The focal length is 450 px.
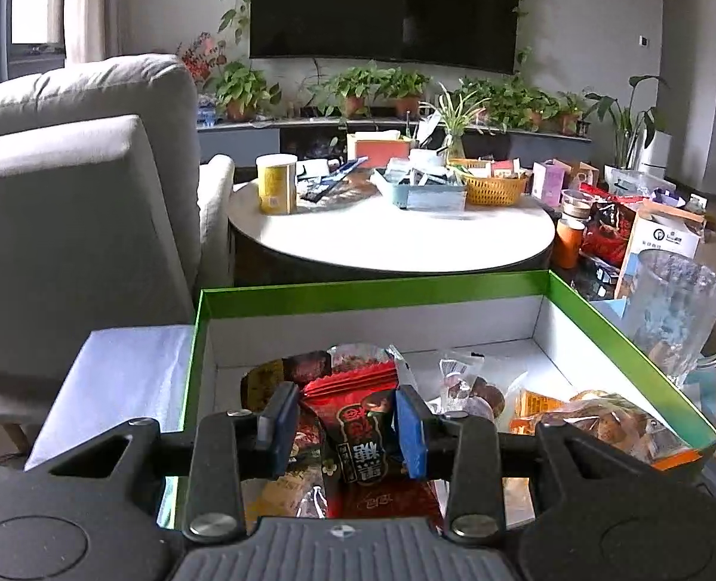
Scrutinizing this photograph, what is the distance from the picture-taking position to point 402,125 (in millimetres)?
2344

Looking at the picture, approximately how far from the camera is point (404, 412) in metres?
0.122

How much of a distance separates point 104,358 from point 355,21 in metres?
2.422

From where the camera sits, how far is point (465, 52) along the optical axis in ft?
7.783

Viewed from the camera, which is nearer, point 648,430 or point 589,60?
point 648,430

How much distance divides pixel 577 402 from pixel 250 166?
7.514ft

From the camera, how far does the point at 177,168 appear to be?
1.758 ft

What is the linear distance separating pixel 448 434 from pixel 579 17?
10.858 feet

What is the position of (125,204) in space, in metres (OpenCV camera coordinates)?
(-0.242, -0.090, 0.417)

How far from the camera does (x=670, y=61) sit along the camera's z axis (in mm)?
2727

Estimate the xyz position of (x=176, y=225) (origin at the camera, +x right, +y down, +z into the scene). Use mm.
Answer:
(-254, -91, 587)

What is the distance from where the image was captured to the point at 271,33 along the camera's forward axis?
2.127m

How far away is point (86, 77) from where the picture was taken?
0.422 meters

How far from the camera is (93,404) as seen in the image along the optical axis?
0.919 ft

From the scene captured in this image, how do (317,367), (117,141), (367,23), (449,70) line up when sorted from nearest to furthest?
1. (317,367)
2. (117,141)
3. (367,23)
4. (449,70)

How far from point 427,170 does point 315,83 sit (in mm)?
1665

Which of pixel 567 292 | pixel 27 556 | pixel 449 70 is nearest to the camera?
pixel 27 556

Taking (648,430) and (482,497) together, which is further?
(648,430)

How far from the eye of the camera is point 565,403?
0.240m

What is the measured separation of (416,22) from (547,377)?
98.17 inches

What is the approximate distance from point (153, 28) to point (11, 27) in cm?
94.4

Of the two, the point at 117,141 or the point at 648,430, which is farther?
the point at 117,141

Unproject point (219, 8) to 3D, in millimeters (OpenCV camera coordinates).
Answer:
(-739, -1540, 1997)
